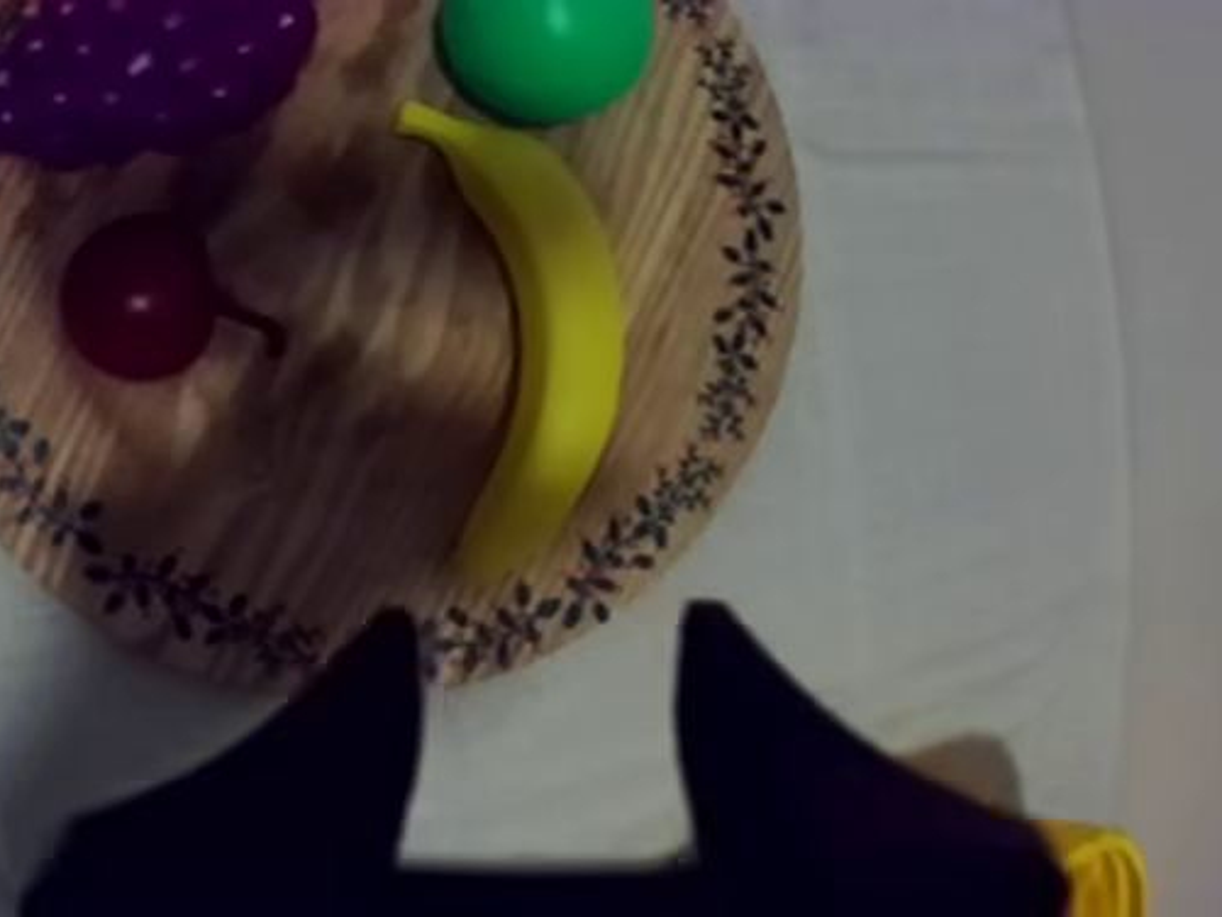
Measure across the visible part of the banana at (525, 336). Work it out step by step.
Real size ≈ 12.5 cm
Edges: (499, 131), (552, 542)
Size in pixels = √((552 - 499)² + (542 - 131)²) = 414 px
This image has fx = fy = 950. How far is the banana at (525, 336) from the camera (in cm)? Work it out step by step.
Distance = focal length × real size / size in pixels = 950 × 12.5 / 414 = 28.7 cm
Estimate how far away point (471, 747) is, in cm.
31.0
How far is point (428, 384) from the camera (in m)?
0.29
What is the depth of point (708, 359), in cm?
32.2
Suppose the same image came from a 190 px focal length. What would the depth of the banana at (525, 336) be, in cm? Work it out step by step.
Distance = focal length × real size / size in pixels = 190 × 12.5 / 414 = 5.7 cm
